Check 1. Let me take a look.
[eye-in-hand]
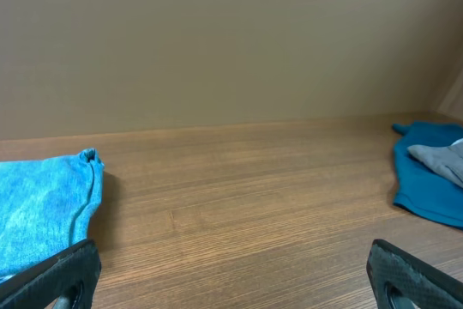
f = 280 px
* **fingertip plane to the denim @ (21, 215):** 163 mm
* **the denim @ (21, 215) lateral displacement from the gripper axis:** 228 mm to the left
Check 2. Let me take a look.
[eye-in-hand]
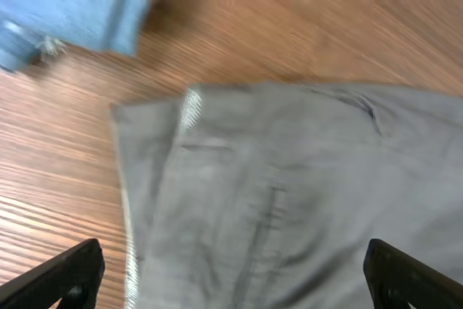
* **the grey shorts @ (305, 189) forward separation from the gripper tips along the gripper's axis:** 156 mm
